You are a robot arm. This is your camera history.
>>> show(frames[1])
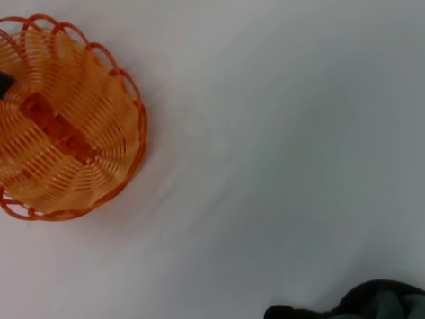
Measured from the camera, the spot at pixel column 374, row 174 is 10.6 inches away.
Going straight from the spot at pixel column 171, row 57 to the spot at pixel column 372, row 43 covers 4.1 inches.
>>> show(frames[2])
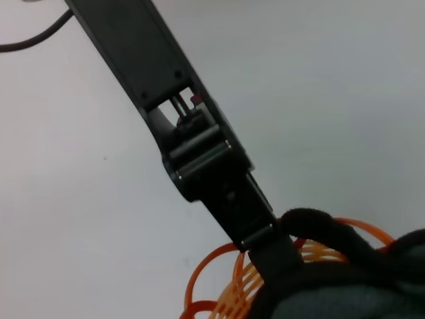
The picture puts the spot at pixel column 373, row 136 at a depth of 15.1 inches.
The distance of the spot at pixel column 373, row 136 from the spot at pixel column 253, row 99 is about 3.5 inches.
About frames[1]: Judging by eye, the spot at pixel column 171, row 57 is 11.8 inches from the camera.
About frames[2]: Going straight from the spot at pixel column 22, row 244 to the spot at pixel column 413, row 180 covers 10.1 inches.
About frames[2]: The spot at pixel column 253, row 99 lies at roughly 16.0 inches from the camera.
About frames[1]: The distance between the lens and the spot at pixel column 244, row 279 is 10.7 inches.
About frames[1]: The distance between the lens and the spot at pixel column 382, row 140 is 10.7 inches.
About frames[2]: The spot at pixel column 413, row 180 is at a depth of 14.4 inches.
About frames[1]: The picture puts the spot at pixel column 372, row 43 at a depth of 10.9 inches.
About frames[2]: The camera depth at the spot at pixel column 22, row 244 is 14.2 inches.
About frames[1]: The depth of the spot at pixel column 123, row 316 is 10.9 inches.
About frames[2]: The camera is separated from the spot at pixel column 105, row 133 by 15.3 inches.
